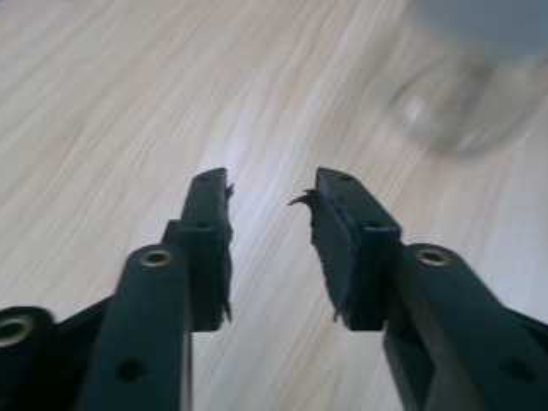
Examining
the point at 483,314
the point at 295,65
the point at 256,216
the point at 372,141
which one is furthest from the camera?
the point at 295,65

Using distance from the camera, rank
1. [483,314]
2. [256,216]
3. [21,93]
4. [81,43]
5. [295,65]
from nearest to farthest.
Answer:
[483,314]
[256,216]
[295,65]
[21,93]
[81,43]

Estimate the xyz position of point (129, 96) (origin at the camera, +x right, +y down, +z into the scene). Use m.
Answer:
(-0.114, -0.086, 0.285)

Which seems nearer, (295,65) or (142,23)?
(295,65)

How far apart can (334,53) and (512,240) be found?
0.176 m

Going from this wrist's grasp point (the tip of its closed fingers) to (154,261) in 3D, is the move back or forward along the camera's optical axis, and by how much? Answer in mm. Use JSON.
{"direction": "back", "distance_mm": 36}

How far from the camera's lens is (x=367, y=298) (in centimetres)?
8.5

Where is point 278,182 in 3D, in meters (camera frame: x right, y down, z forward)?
(0.002, -0.014, 0.229)

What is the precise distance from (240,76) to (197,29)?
0.078 metres

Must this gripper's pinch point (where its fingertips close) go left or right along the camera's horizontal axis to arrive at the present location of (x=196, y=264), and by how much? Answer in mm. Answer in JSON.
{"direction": "left", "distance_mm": 18}

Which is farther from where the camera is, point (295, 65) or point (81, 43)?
point (81, 43)

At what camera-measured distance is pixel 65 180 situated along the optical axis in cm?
24.7

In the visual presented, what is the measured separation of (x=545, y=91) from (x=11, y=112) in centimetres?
39.1

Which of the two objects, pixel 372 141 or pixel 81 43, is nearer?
pixel 372 141

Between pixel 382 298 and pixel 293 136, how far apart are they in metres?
0.175

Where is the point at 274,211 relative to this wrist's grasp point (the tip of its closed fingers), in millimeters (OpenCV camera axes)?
(-1, 1, 107)

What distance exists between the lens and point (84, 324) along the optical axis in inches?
2.54

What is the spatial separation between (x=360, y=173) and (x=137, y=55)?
0.717 feet

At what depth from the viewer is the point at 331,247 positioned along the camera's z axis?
0.316ft

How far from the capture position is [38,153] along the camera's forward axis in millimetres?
264

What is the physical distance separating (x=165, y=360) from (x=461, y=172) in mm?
212

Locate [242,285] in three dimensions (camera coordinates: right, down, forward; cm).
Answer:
(-1.7, 4.2, 19.7)

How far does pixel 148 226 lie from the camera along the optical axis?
0.726 ft

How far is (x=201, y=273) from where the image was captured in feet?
0.268

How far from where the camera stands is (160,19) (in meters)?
0.336

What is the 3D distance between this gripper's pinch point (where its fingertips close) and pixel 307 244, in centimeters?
9.7

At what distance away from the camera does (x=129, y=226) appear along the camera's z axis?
0.730 feet
